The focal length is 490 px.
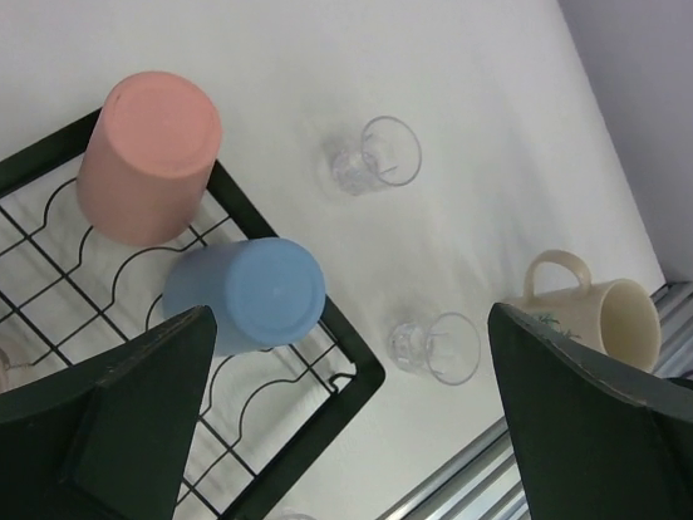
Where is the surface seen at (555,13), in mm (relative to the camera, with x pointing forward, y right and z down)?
(688, 298, -352)

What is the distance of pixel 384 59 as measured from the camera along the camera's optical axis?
0.53 meters

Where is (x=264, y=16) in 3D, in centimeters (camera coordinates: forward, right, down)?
(46.9, -7.9, -23.5)

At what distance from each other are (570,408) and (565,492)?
0.058ft

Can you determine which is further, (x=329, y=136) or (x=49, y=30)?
(x=329, y=136)

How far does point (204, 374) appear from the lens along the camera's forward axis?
0.14m

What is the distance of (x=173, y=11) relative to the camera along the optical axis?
42.8cm

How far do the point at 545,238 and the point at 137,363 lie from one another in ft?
1.93

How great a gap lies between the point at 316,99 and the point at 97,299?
273 millimetres

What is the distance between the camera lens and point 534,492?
0.370 ft

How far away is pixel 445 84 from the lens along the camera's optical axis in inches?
22.26

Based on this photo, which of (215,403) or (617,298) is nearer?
(215,403)

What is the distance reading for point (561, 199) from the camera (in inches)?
24.95

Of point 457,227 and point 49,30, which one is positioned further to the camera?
point 457,227

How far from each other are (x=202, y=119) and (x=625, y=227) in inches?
25.08

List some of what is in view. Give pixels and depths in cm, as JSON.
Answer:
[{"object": "salmon-pink tumbler", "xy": [146, 153], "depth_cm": 25.3}, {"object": "blue tumbler", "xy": [246, 292], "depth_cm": 26.5}]

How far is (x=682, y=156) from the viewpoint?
0.69 m

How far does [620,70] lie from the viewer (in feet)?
2.34
